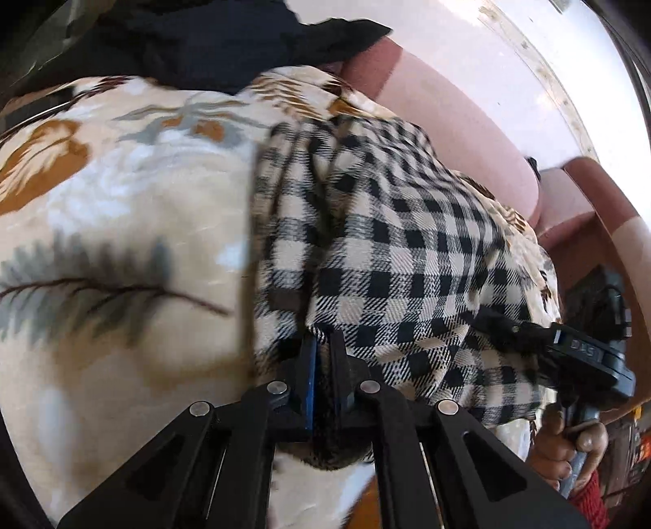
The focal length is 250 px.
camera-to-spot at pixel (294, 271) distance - 0.136 metres
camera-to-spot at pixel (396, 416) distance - 0.065 metres
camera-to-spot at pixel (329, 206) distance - 0.158 metres
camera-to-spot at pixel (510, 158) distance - 0.538 metres
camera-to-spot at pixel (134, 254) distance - 0.109 metres
